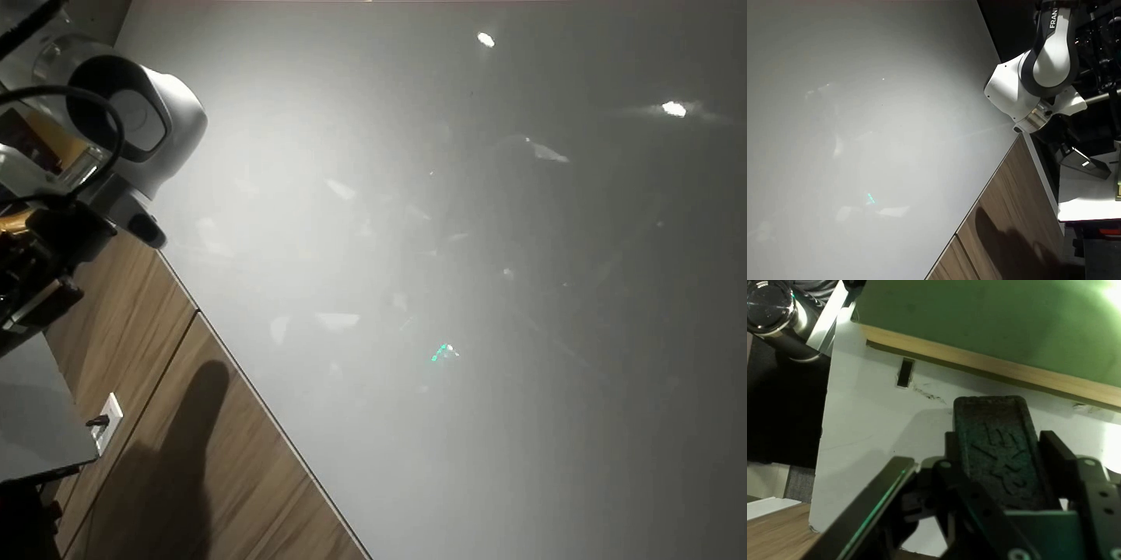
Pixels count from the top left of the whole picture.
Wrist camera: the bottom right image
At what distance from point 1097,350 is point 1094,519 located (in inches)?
5.25

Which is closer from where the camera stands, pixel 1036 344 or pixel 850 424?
pixel 1036 344

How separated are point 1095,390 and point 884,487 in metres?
0.155

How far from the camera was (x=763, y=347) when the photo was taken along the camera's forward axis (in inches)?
13.81

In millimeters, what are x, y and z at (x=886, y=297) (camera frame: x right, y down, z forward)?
(-35, -91, 214)

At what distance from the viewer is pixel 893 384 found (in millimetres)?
255

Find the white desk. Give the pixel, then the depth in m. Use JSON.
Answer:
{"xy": [854, 412], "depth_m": 0.262}

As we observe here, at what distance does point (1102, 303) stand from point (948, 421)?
0.139 meters

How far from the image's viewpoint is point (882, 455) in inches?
9.97

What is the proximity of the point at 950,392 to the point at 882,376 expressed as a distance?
0.063 meters

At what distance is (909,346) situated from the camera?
8.91 inches

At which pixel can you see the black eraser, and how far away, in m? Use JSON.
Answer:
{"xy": [995, 435], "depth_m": 0.163}

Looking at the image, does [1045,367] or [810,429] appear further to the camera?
[810,429]

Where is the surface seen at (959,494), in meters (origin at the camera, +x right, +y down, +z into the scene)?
(0.008, 0.025, 0.095)

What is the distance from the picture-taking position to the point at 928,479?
121 millimetres

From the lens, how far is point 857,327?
26.5 centimetres

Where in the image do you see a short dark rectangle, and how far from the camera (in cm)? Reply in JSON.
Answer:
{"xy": [906, 372], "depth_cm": 25.2}

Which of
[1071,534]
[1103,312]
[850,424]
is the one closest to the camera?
[1071,534]

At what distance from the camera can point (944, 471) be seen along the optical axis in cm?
11.7

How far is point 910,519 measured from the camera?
118mm

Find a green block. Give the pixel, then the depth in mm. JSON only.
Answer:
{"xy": [1014, 323], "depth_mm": 190}
